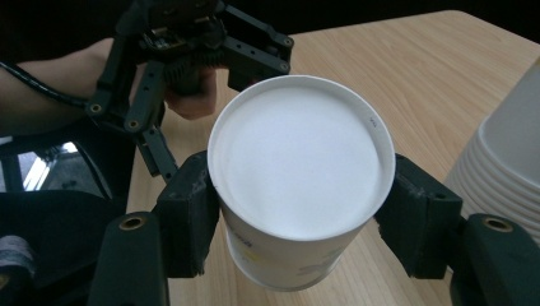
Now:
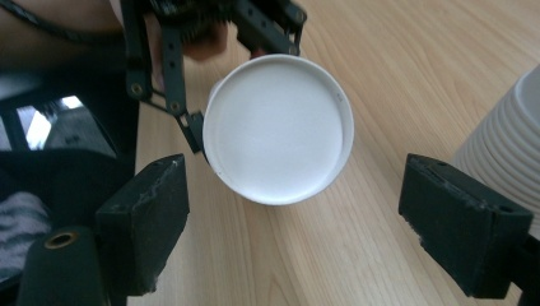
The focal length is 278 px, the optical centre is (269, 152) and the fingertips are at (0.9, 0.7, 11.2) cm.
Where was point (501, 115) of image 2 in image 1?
[470, 155]
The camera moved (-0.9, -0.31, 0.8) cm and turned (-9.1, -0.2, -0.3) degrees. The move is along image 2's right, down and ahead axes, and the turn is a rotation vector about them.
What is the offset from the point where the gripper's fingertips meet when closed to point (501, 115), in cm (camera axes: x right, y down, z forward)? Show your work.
Same point in image 1: (470, 155)
Lens distortion: small
Corrected for the turn = (470, 155) rotated by (9.1, 0.2, 0.3) degrees = (474, 112)
Parallax in x = 474 − 501 = -27 px
Pixels from centre = 474 − 269 = 205 px
Depth = (focal length × move right − pixels from centre × move ahead) / parallax = (278 × (-0.9) − 205 × 0.8) / (-27) = (-250.2 − 164) / (-27) = -414.2 / (-27) = 15.3 cm
Right of the camera = (x − centre x) × depth / focal length = (501 − 269) × 15.3 / 278 = 12.8 cm
Down from the camera = (y − centre y) × depth / focal length = (115 − 152) × 15.3 / 278 = -2.0 cm
From the fingertips = (right, down, depth) − fingertips = (12.8, -2.0, 15.3) − (0.9, 0.7, 11.2) = (11.9, -2.7, 4.1) cm
If I closed now, would that point be between the fingertips? no
